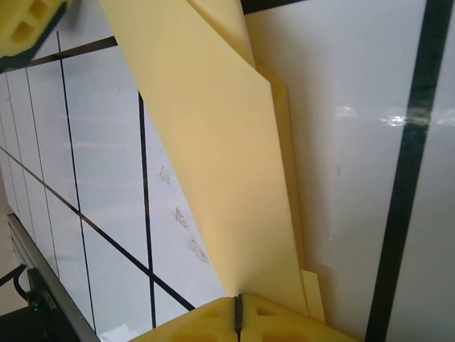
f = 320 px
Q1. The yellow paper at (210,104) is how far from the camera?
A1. ~83 mm.

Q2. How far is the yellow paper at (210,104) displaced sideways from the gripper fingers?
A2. 8 mm to the left.

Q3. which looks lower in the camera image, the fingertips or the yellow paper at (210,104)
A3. The fingertips.

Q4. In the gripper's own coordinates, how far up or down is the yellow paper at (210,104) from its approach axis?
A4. 57 mm up.

